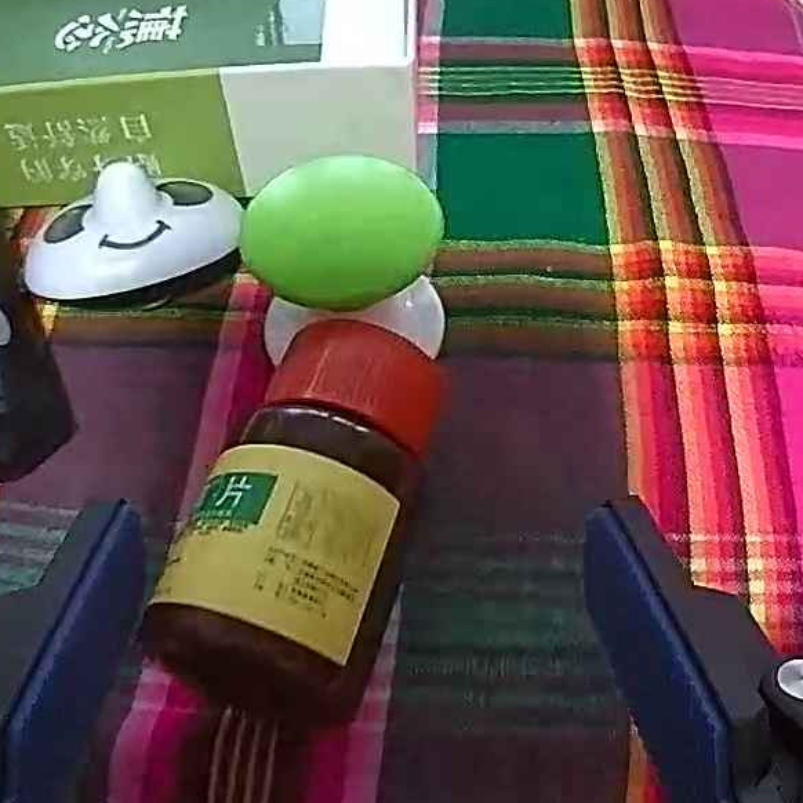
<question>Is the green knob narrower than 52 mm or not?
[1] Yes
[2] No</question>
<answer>1</answer>
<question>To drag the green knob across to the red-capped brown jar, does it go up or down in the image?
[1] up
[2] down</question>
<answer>2</answer>
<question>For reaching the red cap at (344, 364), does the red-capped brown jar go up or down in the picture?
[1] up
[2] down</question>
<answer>1</answer>
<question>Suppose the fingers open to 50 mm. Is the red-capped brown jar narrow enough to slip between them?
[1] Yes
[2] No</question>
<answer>1</answer>
